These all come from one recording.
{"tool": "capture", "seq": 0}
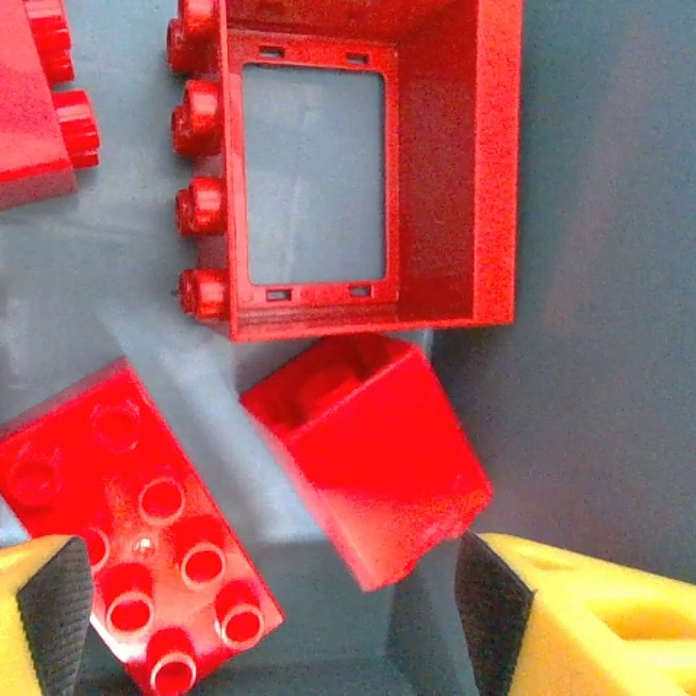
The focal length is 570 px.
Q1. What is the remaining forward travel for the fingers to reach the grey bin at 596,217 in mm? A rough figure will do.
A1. roughly 33 millimeters

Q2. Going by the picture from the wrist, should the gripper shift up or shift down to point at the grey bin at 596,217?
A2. up

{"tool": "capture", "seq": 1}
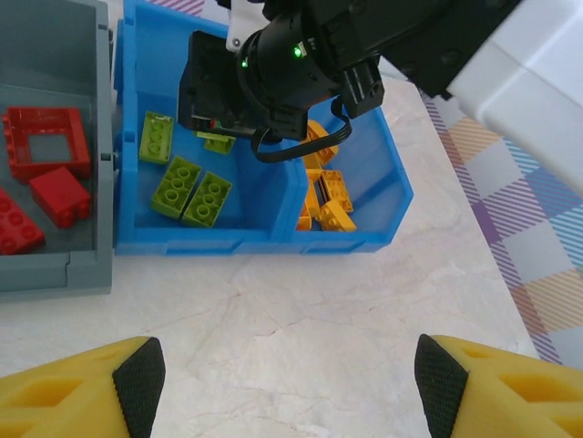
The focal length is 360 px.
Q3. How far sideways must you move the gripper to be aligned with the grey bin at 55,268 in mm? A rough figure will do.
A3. 172 millimeters left

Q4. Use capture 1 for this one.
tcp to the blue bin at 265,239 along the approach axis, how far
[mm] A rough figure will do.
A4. roughly 245 millimeters

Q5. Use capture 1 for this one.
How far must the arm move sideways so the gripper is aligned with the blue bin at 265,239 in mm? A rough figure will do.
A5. 21 millimeters left

